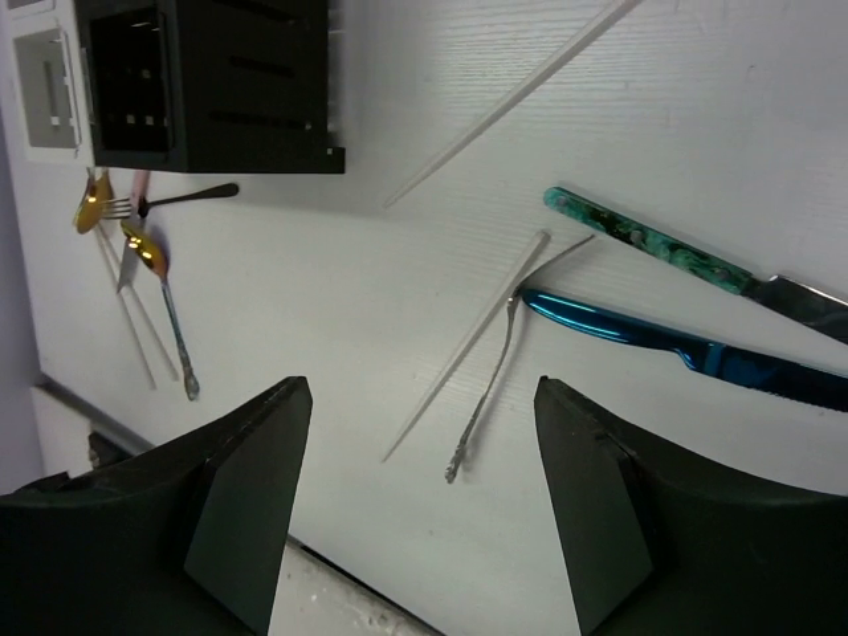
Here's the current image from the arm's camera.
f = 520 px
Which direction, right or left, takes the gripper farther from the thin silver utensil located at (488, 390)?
left
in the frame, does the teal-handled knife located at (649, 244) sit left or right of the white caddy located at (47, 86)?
right
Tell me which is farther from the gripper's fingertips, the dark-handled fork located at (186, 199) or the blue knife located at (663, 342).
dark-handled fork
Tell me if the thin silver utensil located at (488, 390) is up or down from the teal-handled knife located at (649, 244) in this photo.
down
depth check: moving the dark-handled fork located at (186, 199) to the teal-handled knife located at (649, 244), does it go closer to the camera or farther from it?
closer
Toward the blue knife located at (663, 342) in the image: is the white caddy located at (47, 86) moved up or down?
down
